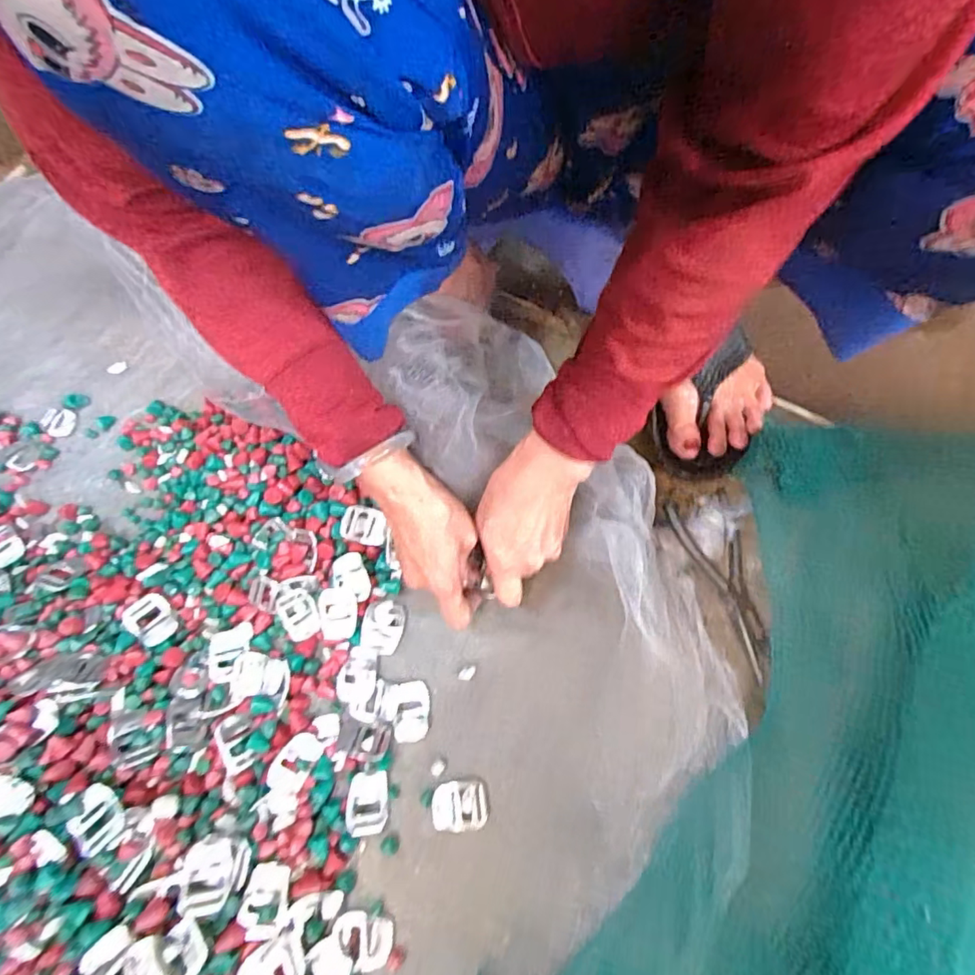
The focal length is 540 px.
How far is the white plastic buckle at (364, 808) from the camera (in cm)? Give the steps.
Opposite edges: (364, 772), (364, 837)
Real span ≈ 4.8 cm
Span in pixels = 837 - 772 = 65 px
Depth = focal length × real span / span in pixels = 540 × 4.8 / 65 = 39.9 cm
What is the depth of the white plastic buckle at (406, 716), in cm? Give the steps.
Opposite edges: (405, 682), (405, 743)
Real span ≈ 4.8 cm
Span in pixels = 743 - 682 = 61 px
Depth = focal length × real span / span in pixels = 540 × 4.8 / 61 = 42.5 cm
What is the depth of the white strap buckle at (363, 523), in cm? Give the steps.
Opposite edges: (339, 527), (387, 527)
Real span ≈ 4.0 cm
Span in pixels = 387 - 339 = 48 px
Depth = focal length × real span / span in pixels = 540 × 4.0 / 48 = 45.0 cm
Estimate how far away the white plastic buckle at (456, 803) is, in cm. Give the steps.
Opposite edges: (430, 806), (490, 806)
Real span ≈ 4.5 cm
Span in pixels = 490 - 430 = 60 px
Depth = focal length × real span / span in pixels = 540 × 4.5 / 60 = 40.5 cm
